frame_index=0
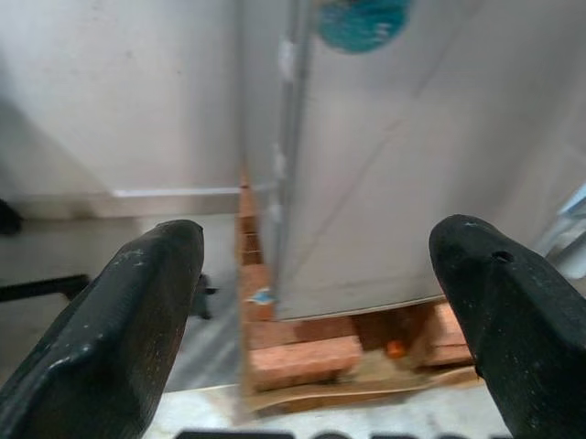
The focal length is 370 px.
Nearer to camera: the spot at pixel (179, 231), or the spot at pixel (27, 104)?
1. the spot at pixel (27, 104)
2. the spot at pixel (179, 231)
2
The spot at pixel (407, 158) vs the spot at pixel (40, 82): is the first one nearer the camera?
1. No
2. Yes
2
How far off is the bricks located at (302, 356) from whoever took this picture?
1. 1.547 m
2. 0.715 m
2
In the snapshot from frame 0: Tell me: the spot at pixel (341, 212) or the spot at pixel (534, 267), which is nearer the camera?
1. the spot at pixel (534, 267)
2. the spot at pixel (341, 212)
1
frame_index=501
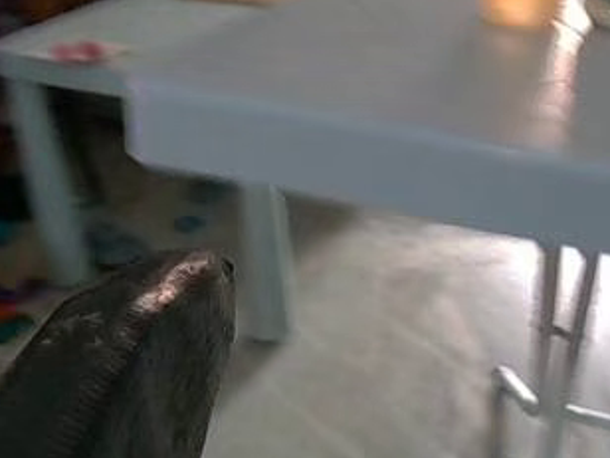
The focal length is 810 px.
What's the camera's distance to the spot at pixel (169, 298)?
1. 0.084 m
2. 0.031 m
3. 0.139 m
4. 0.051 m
1
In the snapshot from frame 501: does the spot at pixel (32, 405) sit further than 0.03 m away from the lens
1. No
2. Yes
2
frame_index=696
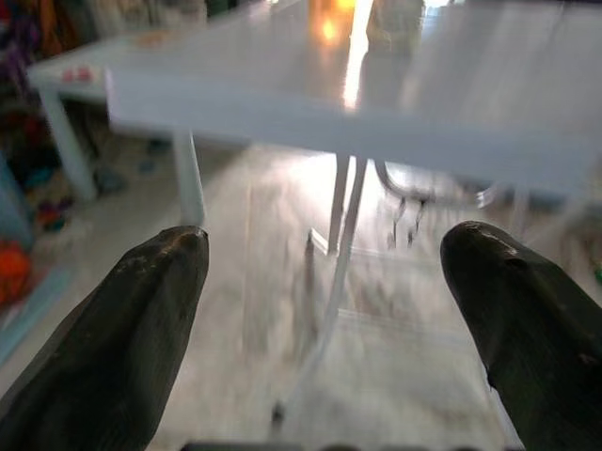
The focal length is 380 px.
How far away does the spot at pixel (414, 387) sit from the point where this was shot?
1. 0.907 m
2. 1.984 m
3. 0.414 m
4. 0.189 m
1
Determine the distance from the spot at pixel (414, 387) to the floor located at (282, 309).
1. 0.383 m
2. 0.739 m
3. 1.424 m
1
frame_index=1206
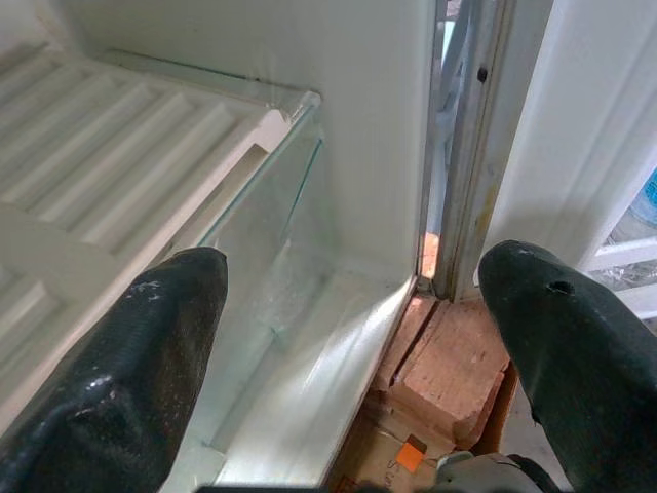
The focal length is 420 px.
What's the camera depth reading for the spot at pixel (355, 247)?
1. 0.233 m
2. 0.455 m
2
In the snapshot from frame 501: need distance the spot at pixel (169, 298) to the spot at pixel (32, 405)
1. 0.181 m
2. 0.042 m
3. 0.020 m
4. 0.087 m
3
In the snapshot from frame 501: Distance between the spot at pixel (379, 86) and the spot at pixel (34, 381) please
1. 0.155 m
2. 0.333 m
2
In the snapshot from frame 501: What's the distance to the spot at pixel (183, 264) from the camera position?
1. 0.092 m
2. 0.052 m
1
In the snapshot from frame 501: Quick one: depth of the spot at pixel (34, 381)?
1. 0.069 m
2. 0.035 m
1
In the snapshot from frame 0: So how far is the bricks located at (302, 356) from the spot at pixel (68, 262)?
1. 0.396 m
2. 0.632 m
2
